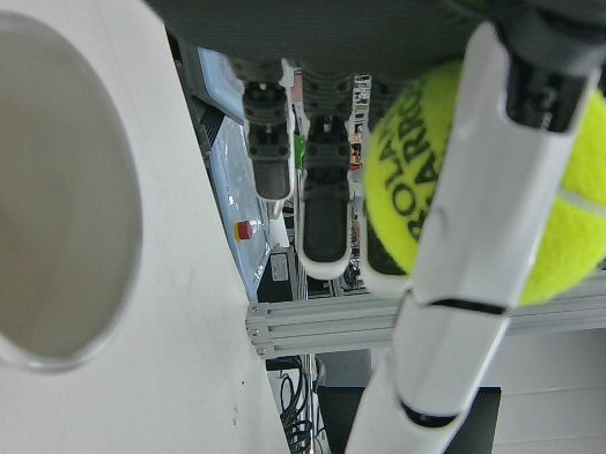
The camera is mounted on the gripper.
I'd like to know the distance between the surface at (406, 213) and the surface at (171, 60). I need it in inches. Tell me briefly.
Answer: Straight-line distance, the surface at (406, 213) to the surface at (171, 60): 17.4 inches.
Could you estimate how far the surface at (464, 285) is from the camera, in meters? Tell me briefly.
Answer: The camera is separated from the surface at (464, 285) by 0.077 meters.
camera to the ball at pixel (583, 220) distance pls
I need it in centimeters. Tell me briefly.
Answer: From the lens, the ball at pixel (583, 220) is about 8.9 centimeters away.
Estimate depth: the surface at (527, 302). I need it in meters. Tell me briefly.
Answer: Measured from the camera, the surface at (527, 302) is 0.098 meters away.
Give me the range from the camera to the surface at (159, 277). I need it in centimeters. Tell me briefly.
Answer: The z-distance from the camera to the surface at (159, 277) is 41.9 centimeters.
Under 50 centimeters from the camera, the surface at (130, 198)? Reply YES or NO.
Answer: YES
